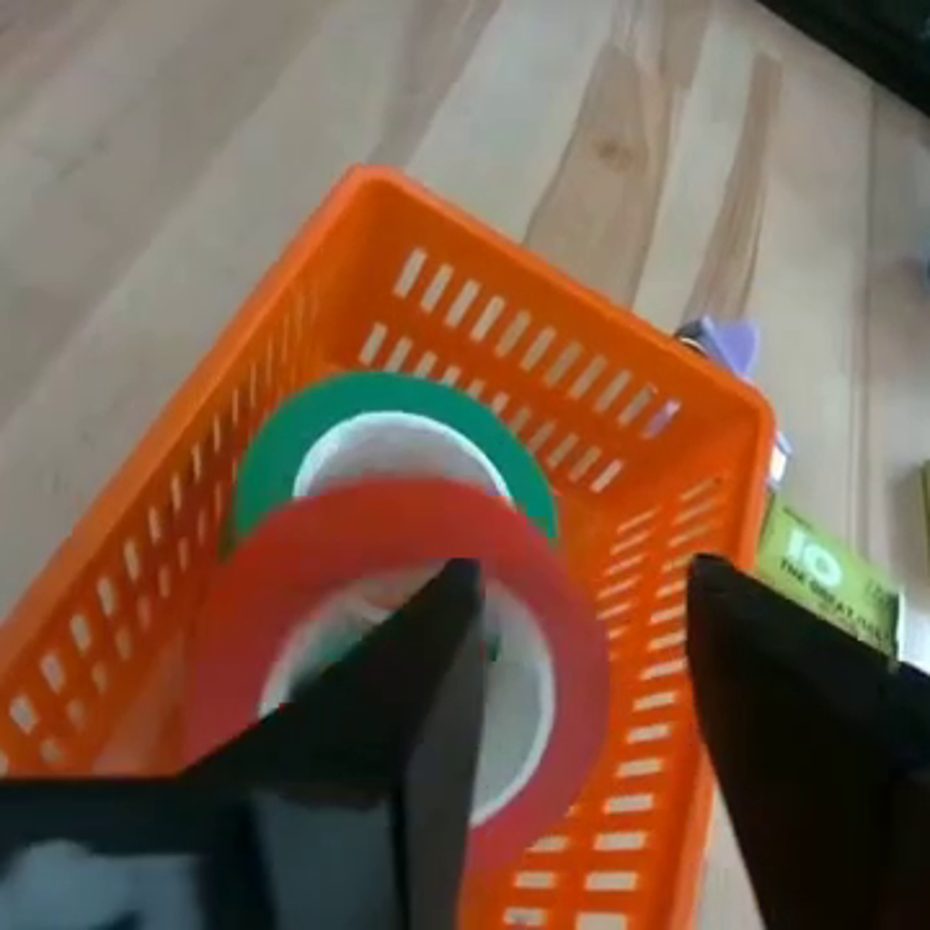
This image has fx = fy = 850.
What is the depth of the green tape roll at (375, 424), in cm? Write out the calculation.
True size ≈ 5.4 cm
Edge pixels: (246, 455), (530, 455)
Apparent size = 530 - 246 = 284 px
Distance from the camera = focal length * true size / apparent size = 850 * 5.4 / 284 = 16.2 cm
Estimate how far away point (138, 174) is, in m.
0.223
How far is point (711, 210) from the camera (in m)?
0.326
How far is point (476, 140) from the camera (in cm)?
28.7
